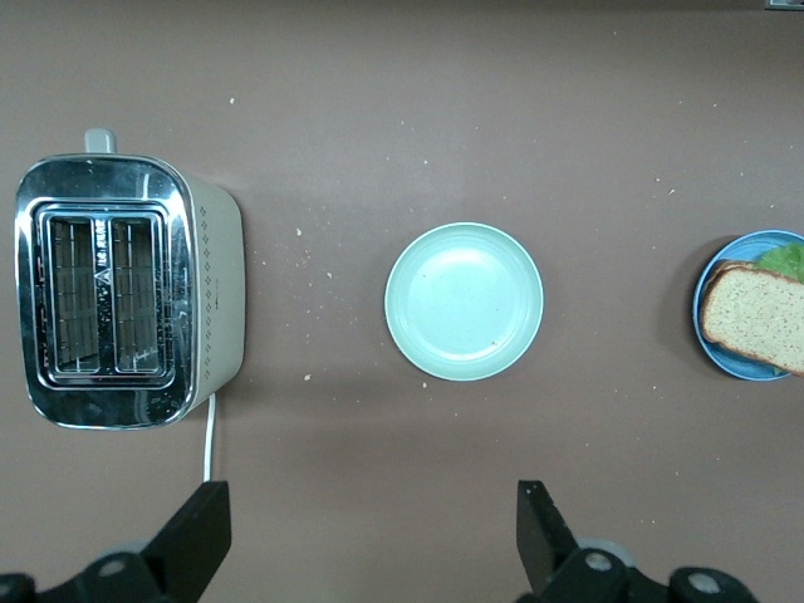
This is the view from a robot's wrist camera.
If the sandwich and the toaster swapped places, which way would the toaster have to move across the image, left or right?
right

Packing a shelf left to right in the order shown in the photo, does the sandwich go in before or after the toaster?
after

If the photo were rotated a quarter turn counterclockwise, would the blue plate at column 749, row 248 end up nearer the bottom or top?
top

